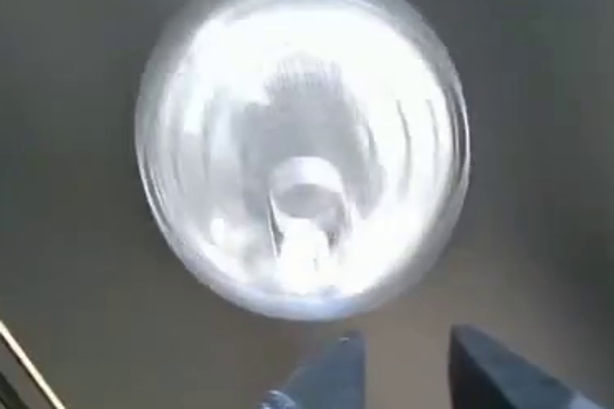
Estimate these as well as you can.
From the fingertips, the distance to the silver lid comes to 3.8 inches.
